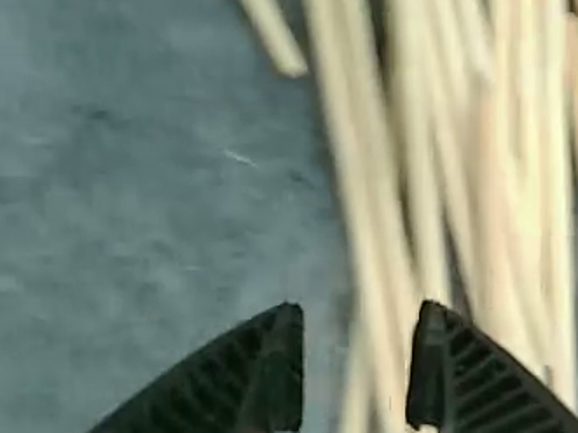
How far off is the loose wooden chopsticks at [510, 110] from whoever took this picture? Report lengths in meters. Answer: 0.172 m.
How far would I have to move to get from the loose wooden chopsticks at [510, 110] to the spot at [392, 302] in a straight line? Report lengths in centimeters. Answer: It comes to 5.0 cm.
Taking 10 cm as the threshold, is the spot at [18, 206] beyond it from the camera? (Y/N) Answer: Y
